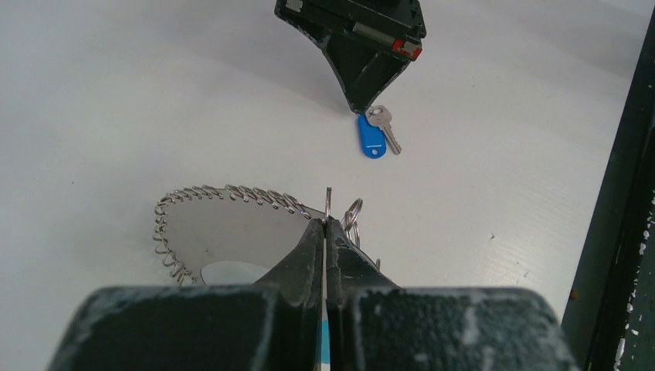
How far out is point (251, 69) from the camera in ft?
1.118

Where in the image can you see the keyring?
[232,192]

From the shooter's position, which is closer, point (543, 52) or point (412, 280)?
point (412, 280)

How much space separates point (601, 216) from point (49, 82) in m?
0.544

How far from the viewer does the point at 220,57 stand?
346 millimetres

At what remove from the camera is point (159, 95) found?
32.7 cm

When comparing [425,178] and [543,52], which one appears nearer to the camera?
[425,178]

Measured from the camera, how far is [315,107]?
0.323m

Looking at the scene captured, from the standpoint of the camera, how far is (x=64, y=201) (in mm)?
284

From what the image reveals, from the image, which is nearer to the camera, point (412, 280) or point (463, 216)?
point (412, 280)

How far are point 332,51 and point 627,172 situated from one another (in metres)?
0.303

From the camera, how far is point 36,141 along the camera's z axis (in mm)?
306

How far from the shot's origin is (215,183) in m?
0.293

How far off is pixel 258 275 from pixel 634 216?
12.93 inches

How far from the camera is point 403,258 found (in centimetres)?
27.0

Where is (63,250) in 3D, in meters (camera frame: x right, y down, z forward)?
(-0.217, 0.050, 0.269)

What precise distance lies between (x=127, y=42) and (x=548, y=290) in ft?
1.524

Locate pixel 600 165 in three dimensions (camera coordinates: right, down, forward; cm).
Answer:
(24.9, -2.2, 30.4)
